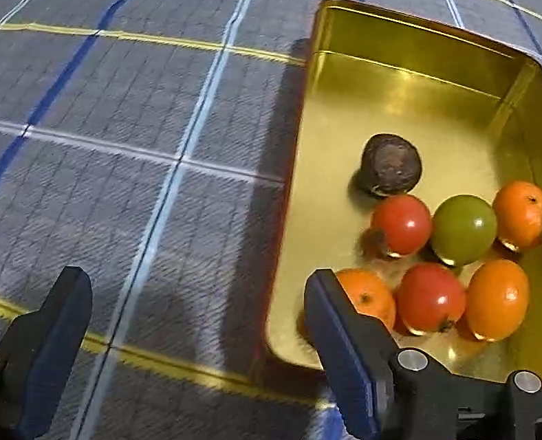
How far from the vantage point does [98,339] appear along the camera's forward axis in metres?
0.174

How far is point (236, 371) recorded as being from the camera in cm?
17.7

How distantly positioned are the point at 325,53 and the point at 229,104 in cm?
8.7

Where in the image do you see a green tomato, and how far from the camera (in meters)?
(461, 227), 0.193 meters

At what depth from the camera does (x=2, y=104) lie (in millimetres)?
236

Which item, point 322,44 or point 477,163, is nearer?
point 477,163

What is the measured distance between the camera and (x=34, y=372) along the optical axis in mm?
69

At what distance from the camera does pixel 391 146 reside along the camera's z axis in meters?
0.222

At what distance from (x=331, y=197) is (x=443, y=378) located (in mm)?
159

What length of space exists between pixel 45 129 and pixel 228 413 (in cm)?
19.5

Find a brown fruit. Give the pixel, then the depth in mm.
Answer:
(391, 166), 218 mm

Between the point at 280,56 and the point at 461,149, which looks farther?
the point at 280,56

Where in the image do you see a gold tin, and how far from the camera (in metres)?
(400, 56), 0.284 metres

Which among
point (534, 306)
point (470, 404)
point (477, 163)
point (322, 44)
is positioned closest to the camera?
point (470, 404)

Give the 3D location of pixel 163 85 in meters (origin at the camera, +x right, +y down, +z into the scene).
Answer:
(-0.070, -0.088, 0.261)

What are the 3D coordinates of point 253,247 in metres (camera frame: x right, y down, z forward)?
(-0.008, 0.014, 0.209)

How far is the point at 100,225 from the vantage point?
0.204 m

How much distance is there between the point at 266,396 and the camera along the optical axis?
0.567 feet

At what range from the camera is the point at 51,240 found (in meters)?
0.193

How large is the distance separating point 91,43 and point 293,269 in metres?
0.225
